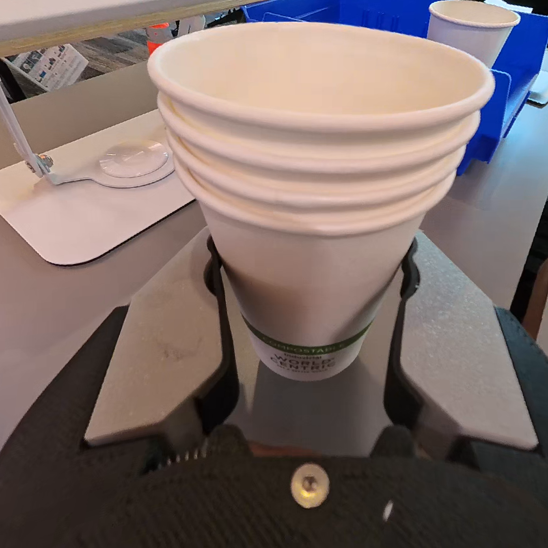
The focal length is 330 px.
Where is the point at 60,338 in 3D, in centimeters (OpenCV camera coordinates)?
(-13.1, 3.9, 22.7)

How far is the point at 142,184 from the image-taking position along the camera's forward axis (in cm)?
31.0

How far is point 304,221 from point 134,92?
47.7 cm

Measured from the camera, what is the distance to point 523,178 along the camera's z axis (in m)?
0.303

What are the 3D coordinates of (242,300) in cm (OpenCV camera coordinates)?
(-1.0, 0.9, 12.3)

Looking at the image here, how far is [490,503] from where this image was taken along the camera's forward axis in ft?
0.151

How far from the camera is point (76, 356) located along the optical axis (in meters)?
0.082

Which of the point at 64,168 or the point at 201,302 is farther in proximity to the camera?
the point at 64,168

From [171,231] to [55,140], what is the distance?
20.6 centimetres

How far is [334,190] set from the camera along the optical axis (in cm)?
6.7

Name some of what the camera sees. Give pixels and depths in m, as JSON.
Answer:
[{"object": "blue bin", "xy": [387, 3], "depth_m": 0.405}, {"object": "grey table", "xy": [8, 332], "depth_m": 0.232}]

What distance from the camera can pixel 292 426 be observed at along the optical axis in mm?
183

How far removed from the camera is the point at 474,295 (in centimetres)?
8.7

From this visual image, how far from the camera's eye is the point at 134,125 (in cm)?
38.2

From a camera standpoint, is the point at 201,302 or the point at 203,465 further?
the point at 201,302

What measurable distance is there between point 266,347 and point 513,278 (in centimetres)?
21.0
